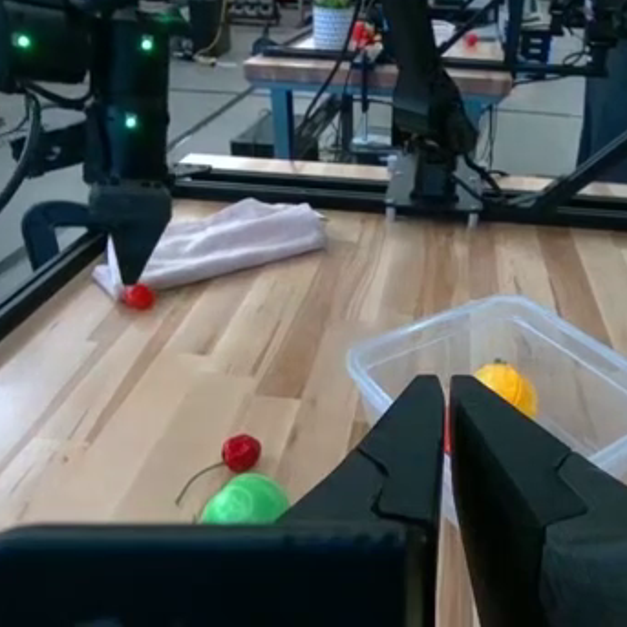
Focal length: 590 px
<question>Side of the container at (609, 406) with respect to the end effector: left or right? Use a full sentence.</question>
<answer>The lateral correction needed for the container at (609, 406) is to the right.</answer>
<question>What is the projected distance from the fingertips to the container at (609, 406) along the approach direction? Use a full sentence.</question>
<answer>Along where the gripper points, the separation between its tips and the container at (609, 406) is 27.4 centimeters.</answer>
